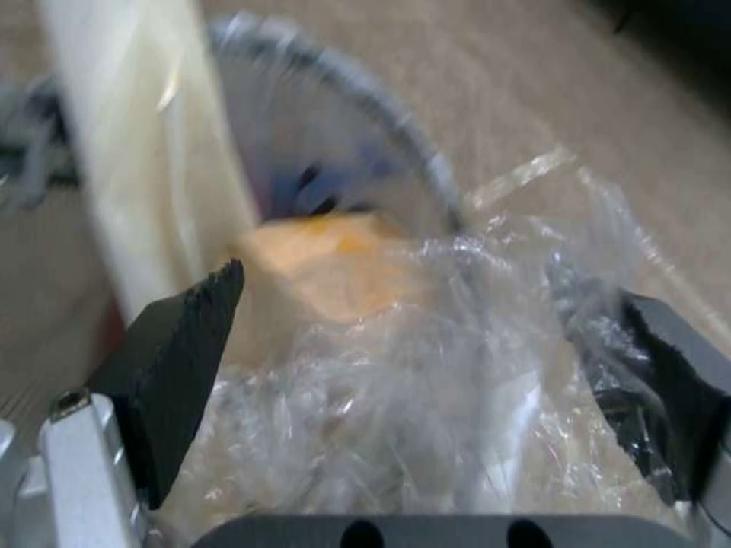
Operator: Compute the depth of the point at (x=143, y=212) in camera coordinates. Reply in plain English.
Robot: 16.8 centimeters.
Operator: From this vantage point, how far off is the point at (x=156, y=252)? Reply in plain English.
Robot: 17.6 centimeters from the camera.
Operator: Measure the point at (x=143, y=212) to the point at (x=156, y=252), straight line. Reply in plain English.
Robot: Roughly 1.5 centimeters in a straight line.
